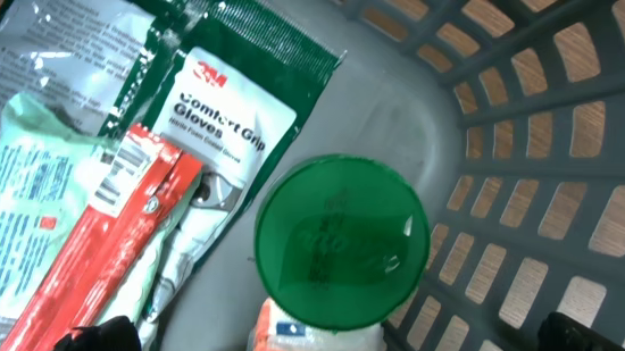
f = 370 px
[request] To crop this photo so the round green lid at (342, 236) stays in but the red tube-like pack at (153, 172) is cut off, which side should I trim from, right or left?
[reply] left
[request] If a tool must reach the red tube-like pack at (153, 172) from the side not facing the round green lid at (342, 236), is that left or right, from the camera's view?
[reply] left
